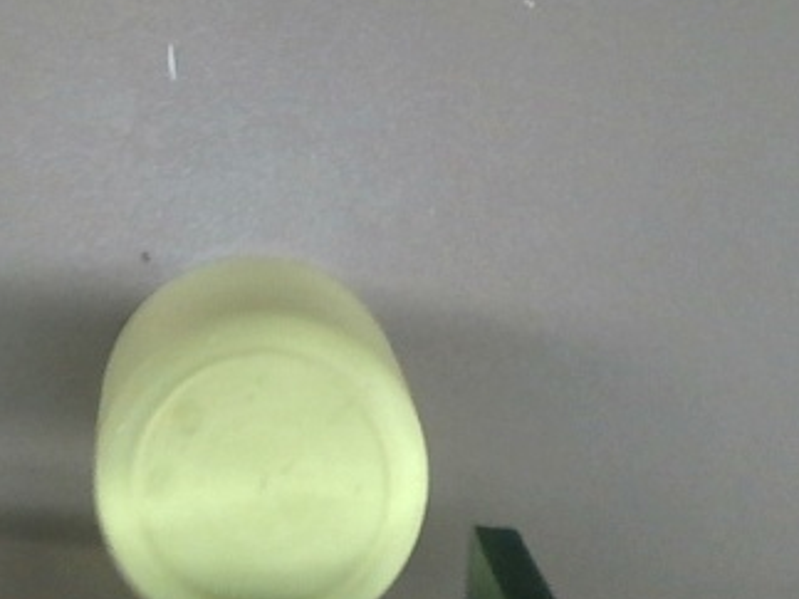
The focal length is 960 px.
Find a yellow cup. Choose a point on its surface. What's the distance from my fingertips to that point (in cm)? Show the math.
Where the fingertips would meet: pixel (195, 550), depth ~ 16.4 cm
Yellow cup: pixel (258, 454), depth ~ 15.9 cm
Ahead = object depth - fingertip depth = 15.9 - 16.4 = -0.5 cm
Right of the fingertips ~ 1.1 cm
Down from the fingertips ~ -1.8 cm
Distance = sqrt(ahead**2 + right**2 + down**2) = sqrt((-0.5)**2 + 1.1**2 + (-1.8)**2) = 2.2 cm
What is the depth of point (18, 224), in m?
0.244
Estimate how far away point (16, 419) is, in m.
0.241
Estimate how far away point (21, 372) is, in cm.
24.2
